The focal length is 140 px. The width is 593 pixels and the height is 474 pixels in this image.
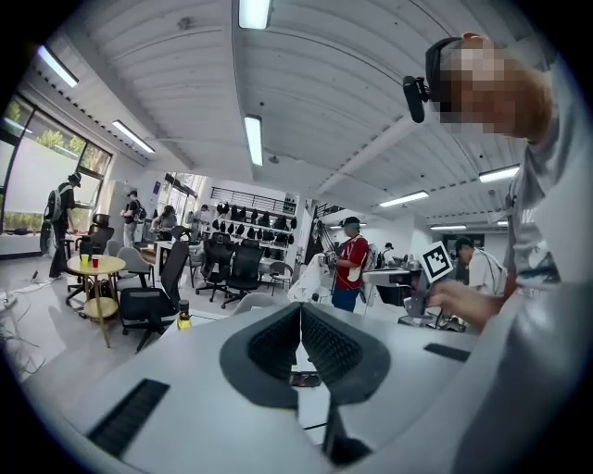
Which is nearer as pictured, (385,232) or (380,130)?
(380,130)

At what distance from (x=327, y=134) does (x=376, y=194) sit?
93.34 inches

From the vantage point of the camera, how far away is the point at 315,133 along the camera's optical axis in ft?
6.044

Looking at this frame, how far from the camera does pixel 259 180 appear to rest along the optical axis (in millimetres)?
3761

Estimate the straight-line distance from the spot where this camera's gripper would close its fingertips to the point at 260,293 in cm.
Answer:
103.4

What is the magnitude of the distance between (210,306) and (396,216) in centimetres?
570.6

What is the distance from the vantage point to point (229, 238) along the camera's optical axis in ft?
7.110

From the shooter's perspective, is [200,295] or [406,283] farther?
[200,295]

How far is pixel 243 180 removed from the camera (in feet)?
12.097

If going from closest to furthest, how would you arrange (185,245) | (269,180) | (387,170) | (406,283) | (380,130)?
(406,283)
(185,245)
(380,130)
(387,170)
(269,180)

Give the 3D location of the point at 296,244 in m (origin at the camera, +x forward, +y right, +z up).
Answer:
(3.829, -0.062, -0.229)

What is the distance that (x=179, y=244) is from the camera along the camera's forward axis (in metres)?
1.143

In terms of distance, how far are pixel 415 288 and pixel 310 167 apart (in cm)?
307.7

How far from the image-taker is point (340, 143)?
196.2 cm

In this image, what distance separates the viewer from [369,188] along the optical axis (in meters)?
3.186

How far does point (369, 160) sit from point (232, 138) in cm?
244.1

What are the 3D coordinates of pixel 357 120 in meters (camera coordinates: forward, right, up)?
(1.425, 0.761, 1.501)

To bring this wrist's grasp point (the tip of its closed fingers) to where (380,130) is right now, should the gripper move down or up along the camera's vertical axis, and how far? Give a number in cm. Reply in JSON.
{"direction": "up", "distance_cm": 148.9}

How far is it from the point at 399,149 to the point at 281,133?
1.876 metres

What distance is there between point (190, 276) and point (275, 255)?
2.028 metres

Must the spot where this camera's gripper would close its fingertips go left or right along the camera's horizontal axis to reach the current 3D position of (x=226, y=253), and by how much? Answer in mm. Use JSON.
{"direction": "left", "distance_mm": 1169}

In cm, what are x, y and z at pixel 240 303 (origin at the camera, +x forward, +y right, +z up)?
(92.9, -42.4, -49.0)

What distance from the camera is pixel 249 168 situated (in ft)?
10.840

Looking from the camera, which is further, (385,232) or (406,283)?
(385,232)

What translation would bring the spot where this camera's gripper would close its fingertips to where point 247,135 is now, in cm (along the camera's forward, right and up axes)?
(150.1, -69.7, 143.8)

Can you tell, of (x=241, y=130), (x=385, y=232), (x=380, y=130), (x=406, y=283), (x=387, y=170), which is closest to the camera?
(x=406, y=283)

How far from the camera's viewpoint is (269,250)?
3293mm
